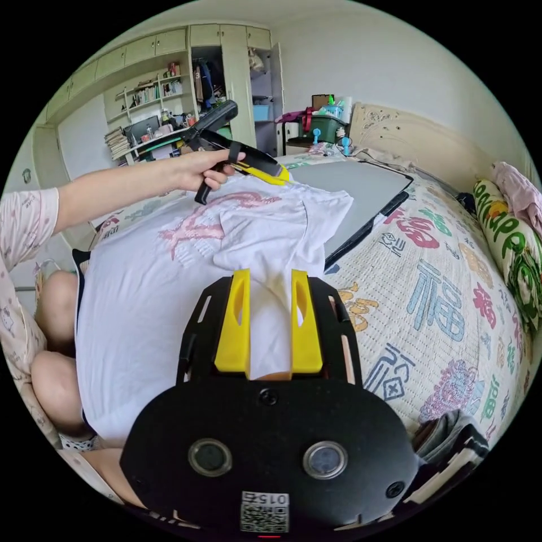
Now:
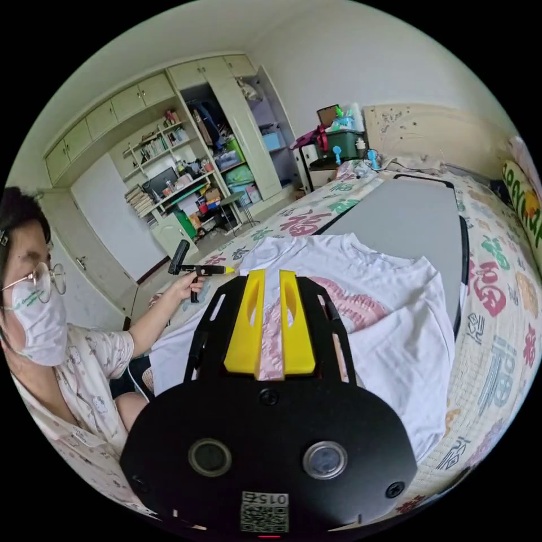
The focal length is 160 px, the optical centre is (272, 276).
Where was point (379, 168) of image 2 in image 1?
[349, 154]
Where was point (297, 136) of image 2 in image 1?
[285, 112]
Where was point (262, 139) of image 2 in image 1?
[252, 108]
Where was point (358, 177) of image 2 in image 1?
[325, 155]
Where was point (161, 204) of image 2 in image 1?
[136, 149]
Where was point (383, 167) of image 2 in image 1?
[353, 154]
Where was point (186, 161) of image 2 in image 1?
[172, 113]
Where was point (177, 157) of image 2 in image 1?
[165, 108]
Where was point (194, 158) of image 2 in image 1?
[181, 112]
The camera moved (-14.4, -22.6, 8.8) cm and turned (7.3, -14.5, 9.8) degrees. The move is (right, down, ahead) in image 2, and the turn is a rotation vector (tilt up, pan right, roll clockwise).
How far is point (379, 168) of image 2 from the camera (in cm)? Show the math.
Match in image 1: (349, 154)
Lens distortion: too large to triangulate
Depth ≈ 120.2 cm
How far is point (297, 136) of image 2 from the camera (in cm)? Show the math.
Match in image 1: (285, 112)
Lens distortion: too large to triangulate
Depth ≈ 212.8 cm
